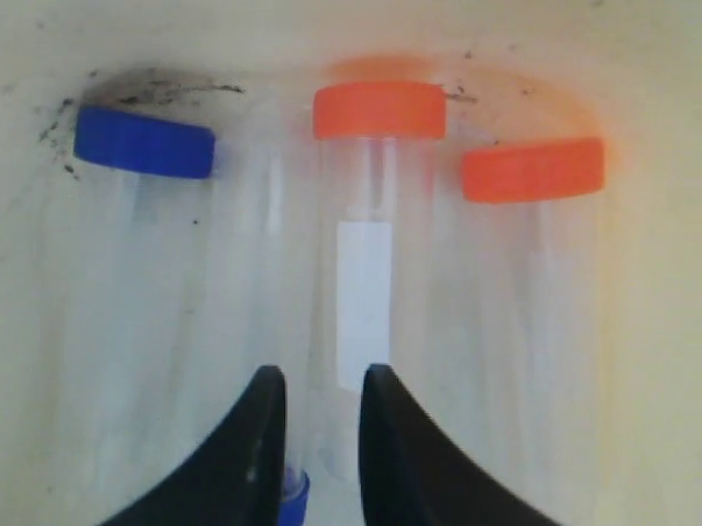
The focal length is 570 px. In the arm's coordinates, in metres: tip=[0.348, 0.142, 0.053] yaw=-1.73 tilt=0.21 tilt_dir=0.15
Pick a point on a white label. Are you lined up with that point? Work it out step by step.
White label: at (364, 279)
Where the gripper would land: (334, 335)
Gap right in the picture ≈ 0.008 m
Gap up in the picture ≈ 0.018 m
Picture right, in the arm's axes = (cos(yaw), sin(yaw)) = (cos(-1.73), sin(-1.73)) = (-0.159, -0.987)
Picture up, in the arm's axes = (-sin(yaw), cos(yaw)) = (0.987, -0.159)
Move = gap right * picture right + gap up * picture up = 0.008 * (-0.159, -0.987) + 0.018 * (0.987, -0.159) = (0.016, -0.011) m
New position = tip + move = (0.348, 0.142) + (0.016, -0.011) = (0.364, 0.131) m
Length of the move = sqrt(0.016^2 + (-0.011)^2) = 0.019 m
Lined up (within 0.02 m)? 0.019 < 0.02, so yes
